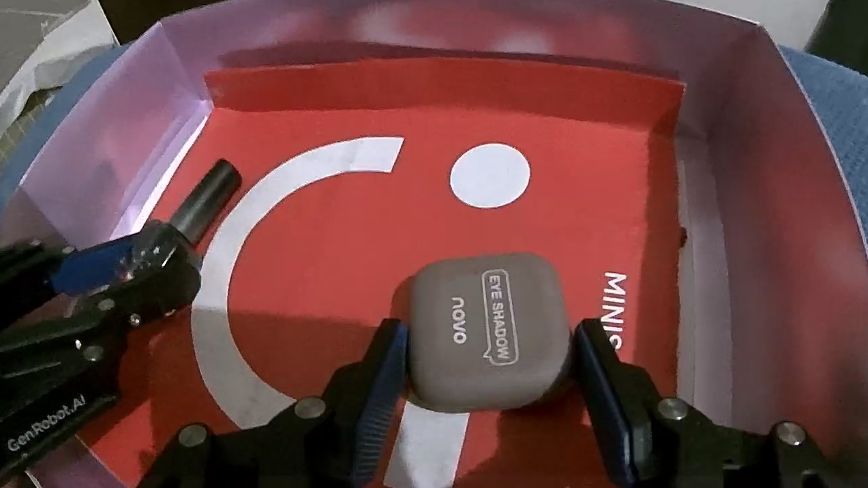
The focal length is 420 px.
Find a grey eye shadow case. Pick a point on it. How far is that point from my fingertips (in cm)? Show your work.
Where the fingertips would meet: pixel (492, 338), depth ≈ 12.9 cm
Grey eye shadow case: pixel (489, 330), depth ≈ 11.5 cm
Ahead = object depth - fingertip depth = 11.5 - 12.9 = -1.4 cm
Right of the fingertips ≈ -0.1 cm
Down from the fingertips ≈ -0.6 cm
Distance = sqrt(ahead^2 + right^2 + down^2) = sqrt((-1.4)^2 + (-0.1)^2 + (-0.6)^2) = 1.5 cm
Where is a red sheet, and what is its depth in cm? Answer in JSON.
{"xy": [557, 242], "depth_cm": 15.1}
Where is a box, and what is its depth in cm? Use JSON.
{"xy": [823, 242], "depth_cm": 8.3}
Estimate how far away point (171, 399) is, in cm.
11.9
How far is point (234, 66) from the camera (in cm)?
19.4
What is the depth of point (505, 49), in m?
0.164
